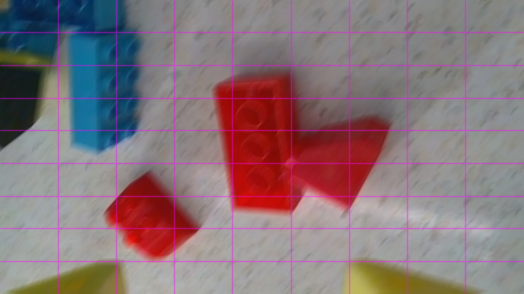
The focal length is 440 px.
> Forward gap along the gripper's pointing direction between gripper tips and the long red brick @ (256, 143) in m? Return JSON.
{"estimate_m": 0.113}
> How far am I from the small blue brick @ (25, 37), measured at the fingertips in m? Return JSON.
{"estimate_m": 0.216}
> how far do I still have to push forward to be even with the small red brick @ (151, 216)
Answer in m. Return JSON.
{"estimate_m": 0.136}
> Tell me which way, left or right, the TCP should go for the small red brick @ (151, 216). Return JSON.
{"estimate": "left"}
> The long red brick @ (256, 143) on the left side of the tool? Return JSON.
{"estimate": false}
